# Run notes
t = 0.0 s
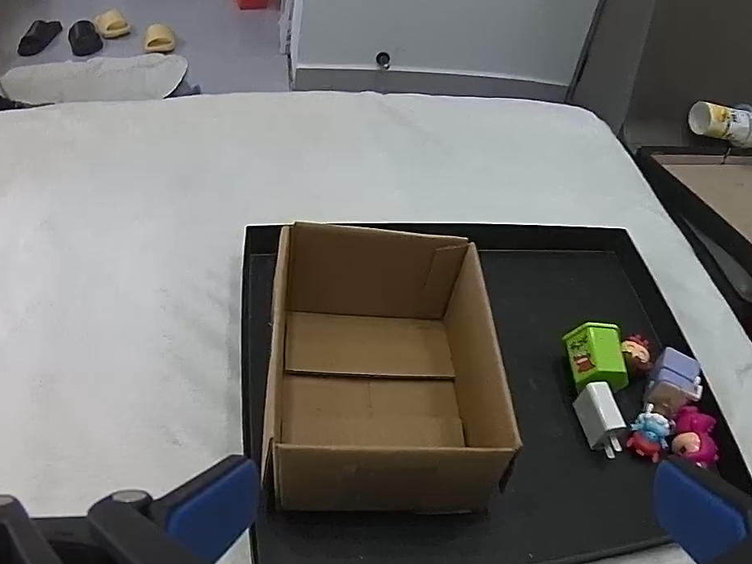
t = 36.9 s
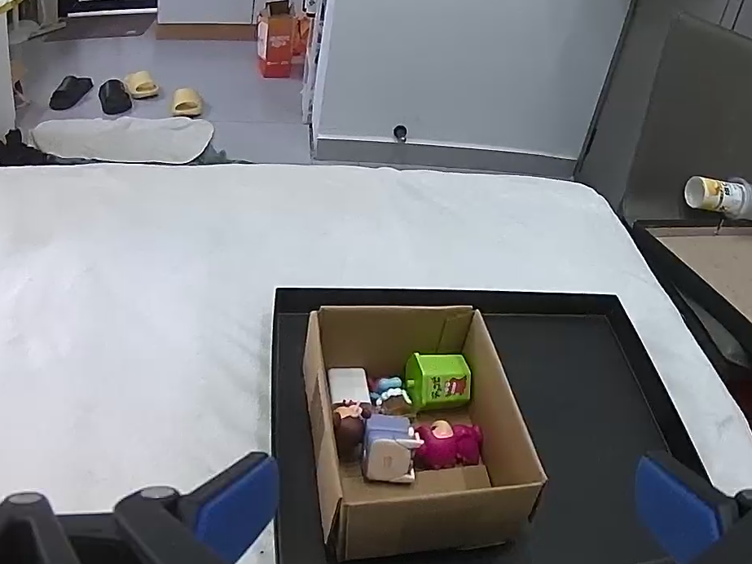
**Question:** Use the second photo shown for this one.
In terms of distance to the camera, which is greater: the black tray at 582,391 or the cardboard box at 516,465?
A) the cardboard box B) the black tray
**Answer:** B

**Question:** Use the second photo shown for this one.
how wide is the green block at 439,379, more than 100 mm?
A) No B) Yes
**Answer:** A

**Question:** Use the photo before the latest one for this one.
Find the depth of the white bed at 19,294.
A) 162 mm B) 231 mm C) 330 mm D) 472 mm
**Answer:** D

